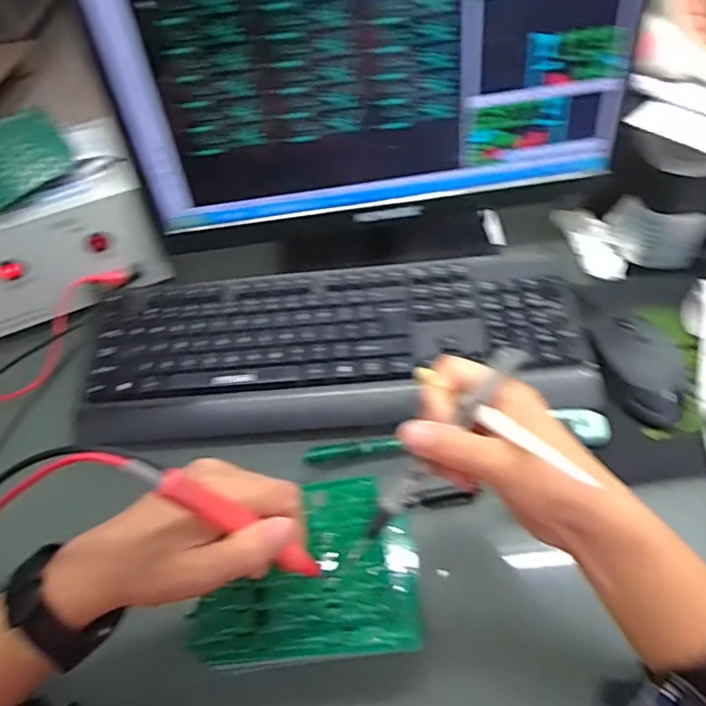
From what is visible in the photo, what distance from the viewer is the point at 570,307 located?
50.4cm

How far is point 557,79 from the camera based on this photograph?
476 millimetres

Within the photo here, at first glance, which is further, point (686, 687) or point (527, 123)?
point (527, 123)

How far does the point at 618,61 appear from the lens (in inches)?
18.57

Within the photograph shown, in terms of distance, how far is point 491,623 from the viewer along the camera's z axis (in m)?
0.415

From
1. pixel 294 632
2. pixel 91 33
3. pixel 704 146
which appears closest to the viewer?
pixel 294 632

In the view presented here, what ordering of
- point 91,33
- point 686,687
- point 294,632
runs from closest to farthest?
point 686,687 → point 294,632 → point 91,33

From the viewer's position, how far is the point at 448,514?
0.428 meters

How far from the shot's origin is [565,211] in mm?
587

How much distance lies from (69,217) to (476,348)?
38.9 cm

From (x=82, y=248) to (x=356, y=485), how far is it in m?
0.367

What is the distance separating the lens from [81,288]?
554 millimetres

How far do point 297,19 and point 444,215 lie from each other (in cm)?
24.0

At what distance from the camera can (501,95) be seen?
0.477 m

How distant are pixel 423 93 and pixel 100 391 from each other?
14.63 inches

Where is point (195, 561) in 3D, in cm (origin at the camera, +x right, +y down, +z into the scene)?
(-7.9, 10.4, 28.3)

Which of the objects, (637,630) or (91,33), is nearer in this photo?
(637,630)

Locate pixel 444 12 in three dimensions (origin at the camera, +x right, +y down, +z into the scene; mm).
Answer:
(71, -264, 438)

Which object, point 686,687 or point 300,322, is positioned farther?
point 300,322

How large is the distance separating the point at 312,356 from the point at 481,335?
0.496ft

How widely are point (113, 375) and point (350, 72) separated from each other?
1.062ft

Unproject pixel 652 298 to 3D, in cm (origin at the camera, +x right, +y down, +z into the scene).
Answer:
(28.2, -5.1, 53.3)

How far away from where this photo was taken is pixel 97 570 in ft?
0.953
